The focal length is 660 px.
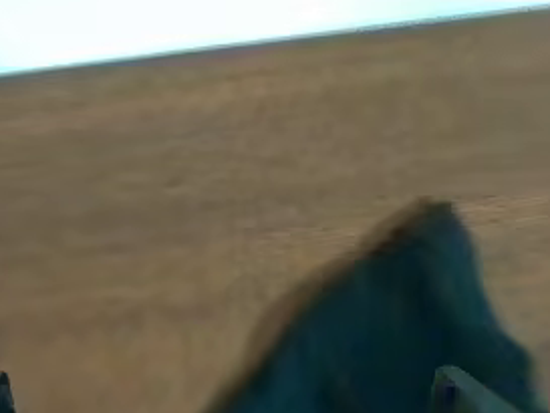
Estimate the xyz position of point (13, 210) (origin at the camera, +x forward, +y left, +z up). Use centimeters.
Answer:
(24.5, 10.1, -0.2)

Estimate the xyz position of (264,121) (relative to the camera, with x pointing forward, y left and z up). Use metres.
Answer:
(0.273, 0.005, 0.035)

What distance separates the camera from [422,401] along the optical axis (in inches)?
9.71

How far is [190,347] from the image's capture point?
240 millimetres

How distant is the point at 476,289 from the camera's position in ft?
0.86

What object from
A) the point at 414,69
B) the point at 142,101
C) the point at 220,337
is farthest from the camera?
the point at 414,69

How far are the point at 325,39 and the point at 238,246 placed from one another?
103mm

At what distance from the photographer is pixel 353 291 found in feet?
0.84

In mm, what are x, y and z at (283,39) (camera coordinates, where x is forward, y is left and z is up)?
(287, -3, 74)

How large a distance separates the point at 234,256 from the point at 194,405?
56mm

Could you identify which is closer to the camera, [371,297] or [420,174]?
[371,297]

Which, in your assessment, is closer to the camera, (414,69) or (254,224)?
(254,224)

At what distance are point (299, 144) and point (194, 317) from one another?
0.273 feet

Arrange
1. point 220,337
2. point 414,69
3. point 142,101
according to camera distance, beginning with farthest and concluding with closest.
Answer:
point 414,69 > point 142,101 > point 220,337

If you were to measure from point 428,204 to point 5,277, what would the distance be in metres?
0.17

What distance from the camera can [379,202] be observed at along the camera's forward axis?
0.885ft

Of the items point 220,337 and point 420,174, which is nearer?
point 220,337

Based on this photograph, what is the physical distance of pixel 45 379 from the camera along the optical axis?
228 mm

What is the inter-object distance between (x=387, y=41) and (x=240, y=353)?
0.500 ft

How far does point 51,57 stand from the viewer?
259 millimetres

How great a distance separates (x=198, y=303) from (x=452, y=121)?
0.440ft

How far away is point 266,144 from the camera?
10.65 inches

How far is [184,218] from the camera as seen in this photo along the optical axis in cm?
25.5
